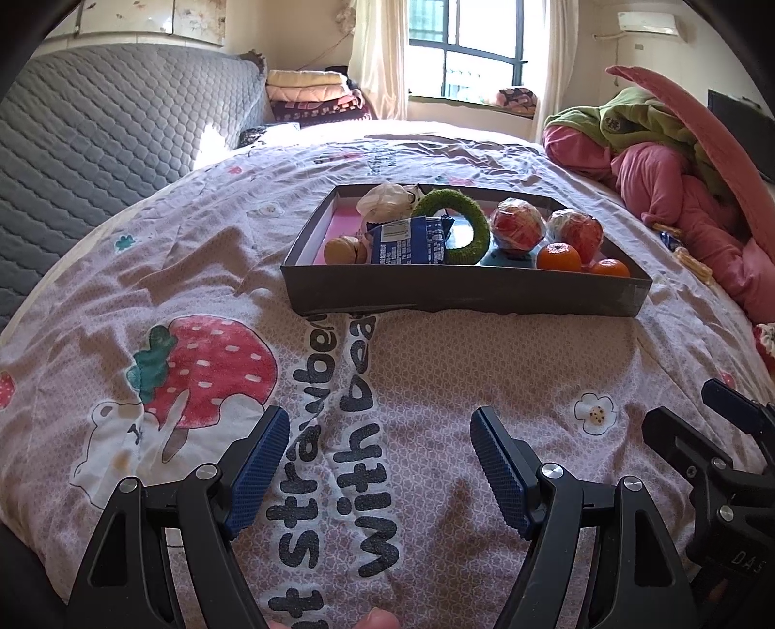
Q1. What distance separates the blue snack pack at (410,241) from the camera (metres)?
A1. 0.198 metres

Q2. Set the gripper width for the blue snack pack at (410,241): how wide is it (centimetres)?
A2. 5.4 centimetres

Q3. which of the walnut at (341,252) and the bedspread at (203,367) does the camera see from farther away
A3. The walnut

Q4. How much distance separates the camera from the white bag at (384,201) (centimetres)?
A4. 25.0 centimetres

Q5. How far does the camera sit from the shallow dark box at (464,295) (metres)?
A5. 0.192 metres

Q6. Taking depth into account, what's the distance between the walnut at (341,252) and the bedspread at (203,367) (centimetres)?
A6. 12.5 centimetres

